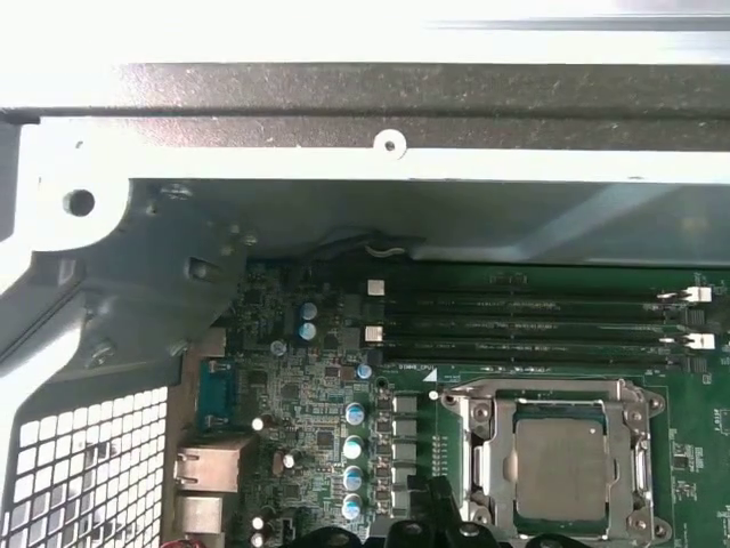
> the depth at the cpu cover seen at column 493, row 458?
7.8 inches
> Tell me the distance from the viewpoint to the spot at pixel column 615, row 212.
5.2 inches
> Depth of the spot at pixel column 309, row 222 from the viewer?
6.2 inches
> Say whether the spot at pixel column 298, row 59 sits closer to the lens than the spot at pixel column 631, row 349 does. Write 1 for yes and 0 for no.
1
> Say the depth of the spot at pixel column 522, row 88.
2.7 inches
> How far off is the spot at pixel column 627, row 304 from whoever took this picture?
8.3 inches
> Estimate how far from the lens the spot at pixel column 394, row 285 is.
8.5 inches
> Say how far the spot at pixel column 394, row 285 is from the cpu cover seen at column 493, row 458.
3.5 inches
